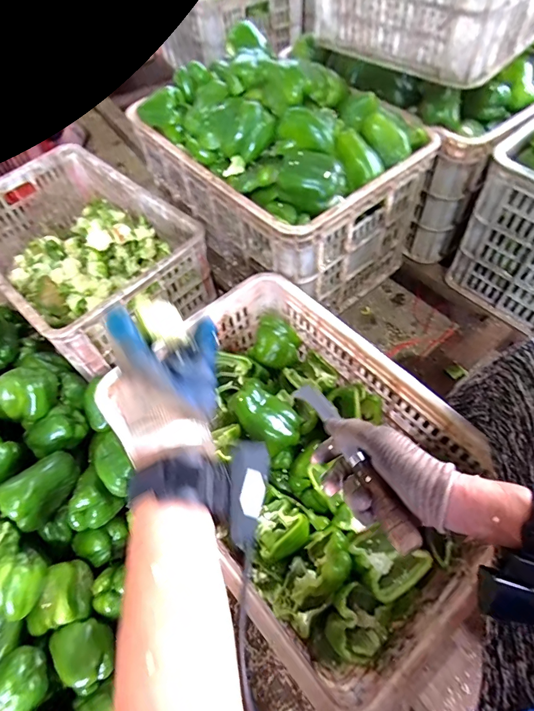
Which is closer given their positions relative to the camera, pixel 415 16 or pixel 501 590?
pixel 501 590

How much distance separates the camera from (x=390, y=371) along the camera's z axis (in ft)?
1.896

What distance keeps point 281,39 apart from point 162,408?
4.467 ft

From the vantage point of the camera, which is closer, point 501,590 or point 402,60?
point 501,590

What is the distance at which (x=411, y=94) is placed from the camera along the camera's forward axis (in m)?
0.732

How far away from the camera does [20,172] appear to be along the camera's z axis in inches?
36.71

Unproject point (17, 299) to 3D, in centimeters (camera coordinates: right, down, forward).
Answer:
(-43.7, -9.8, 70.8)

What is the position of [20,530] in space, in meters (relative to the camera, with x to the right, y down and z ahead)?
(-0.388, 0.276, 0.637)

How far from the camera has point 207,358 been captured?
39.3cm

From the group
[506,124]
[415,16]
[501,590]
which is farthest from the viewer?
[506,124]

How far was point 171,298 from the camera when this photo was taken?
0.825 metres

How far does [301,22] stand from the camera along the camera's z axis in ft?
3.931

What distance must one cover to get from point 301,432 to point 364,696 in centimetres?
32.5

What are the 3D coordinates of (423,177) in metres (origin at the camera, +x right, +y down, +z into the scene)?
(0.281, -0.320, 0.725)

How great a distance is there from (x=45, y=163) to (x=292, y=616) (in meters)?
1.065

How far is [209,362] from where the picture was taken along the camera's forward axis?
392 millimetres

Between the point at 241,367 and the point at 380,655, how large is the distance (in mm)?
443

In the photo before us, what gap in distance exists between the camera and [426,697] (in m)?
0.586

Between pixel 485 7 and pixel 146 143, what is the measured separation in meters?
0.582

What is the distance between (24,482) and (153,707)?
0.555 meters

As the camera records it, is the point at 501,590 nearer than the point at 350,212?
Yes

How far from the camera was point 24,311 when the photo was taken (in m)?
0.698

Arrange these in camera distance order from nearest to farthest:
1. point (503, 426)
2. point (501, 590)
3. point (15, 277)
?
point (501, 590)
point (503, 426)
point (15, 277)
